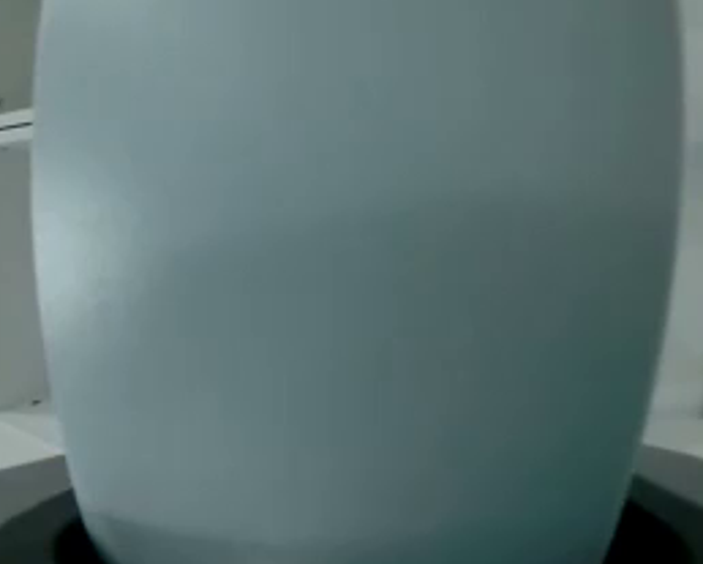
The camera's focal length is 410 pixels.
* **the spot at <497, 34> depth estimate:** 3 centimetres.
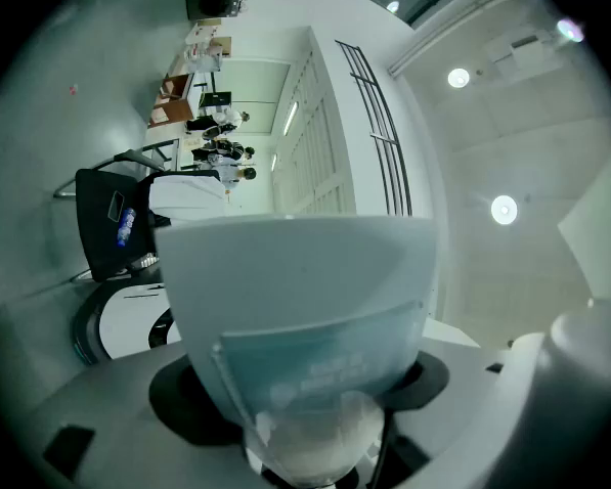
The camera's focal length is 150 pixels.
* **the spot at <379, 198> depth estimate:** 216 centimetres.
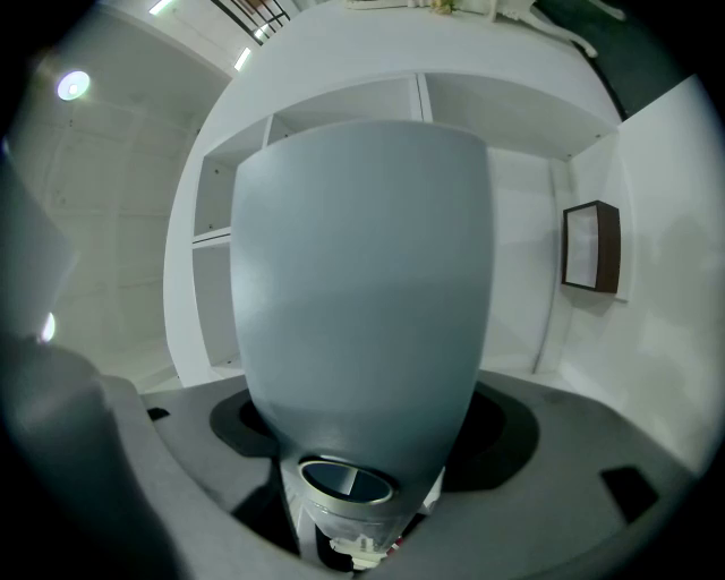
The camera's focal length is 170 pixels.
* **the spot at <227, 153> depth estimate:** 36 centimetres.
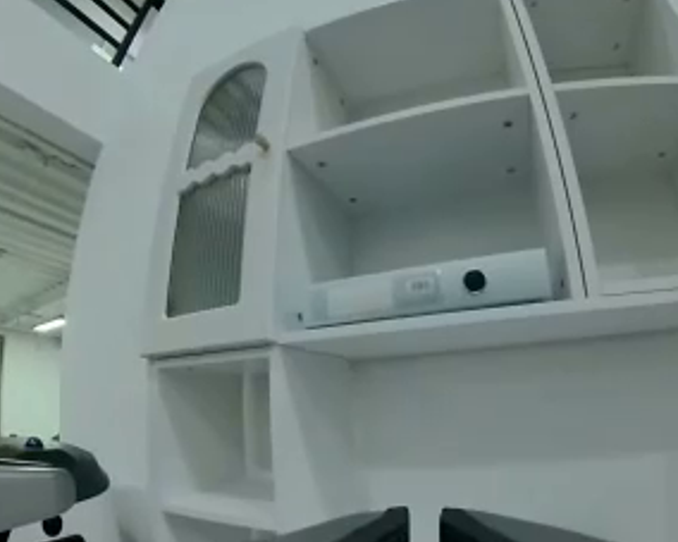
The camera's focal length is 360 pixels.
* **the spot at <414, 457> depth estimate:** 59 centimetres.
